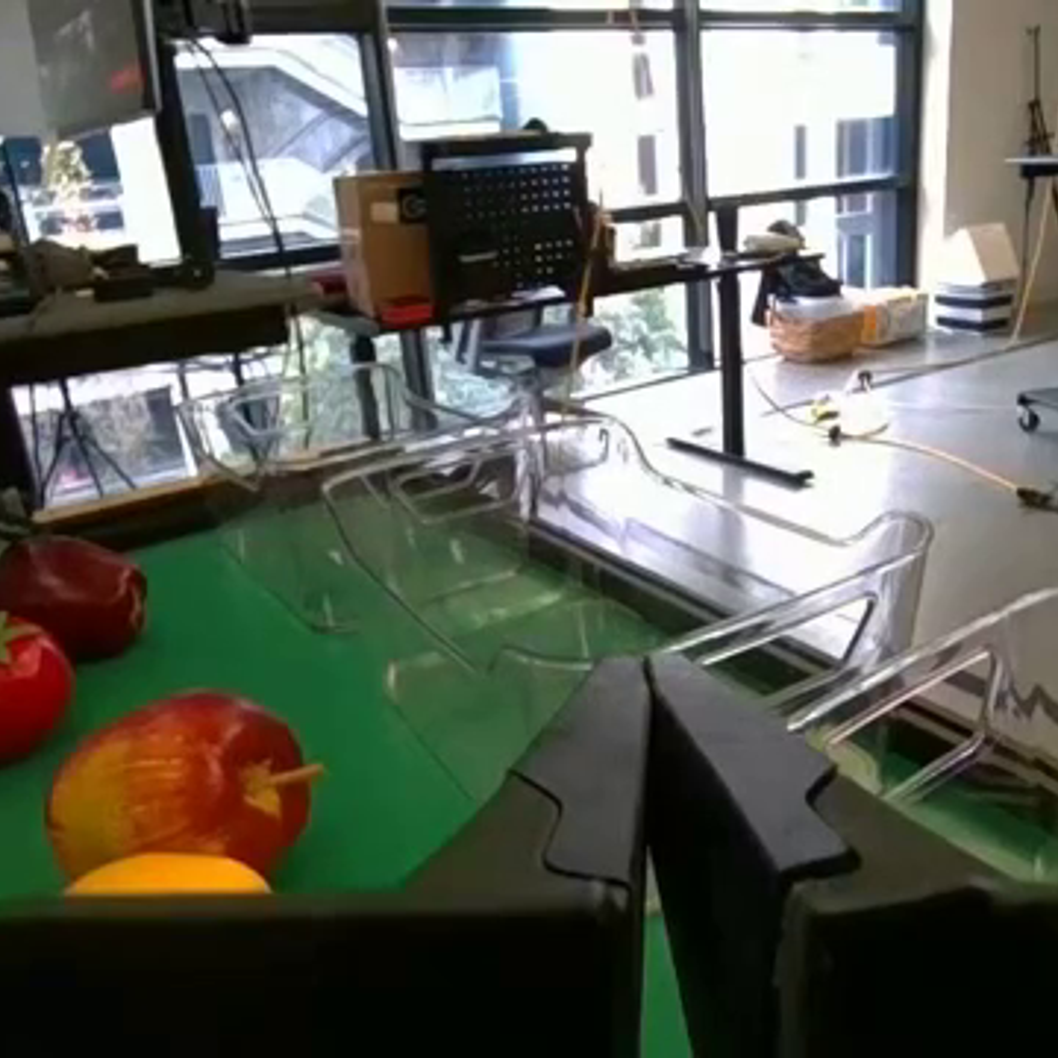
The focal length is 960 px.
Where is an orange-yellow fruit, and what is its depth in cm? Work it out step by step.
Position in the image: (157, 871)
Edges: (86, 874), (257, 874)
Span in pixels = 257 − 86 = 171 px
Real span ≈ 5.0 cm
Distance = focal length × real span ÷ span in pixels = 960 × 5.0 ÷ 171 = 28.1 cm
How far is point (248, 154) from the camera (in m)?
3.649
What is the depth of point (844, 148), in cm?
525.4
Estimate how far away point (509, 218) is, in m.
2.595
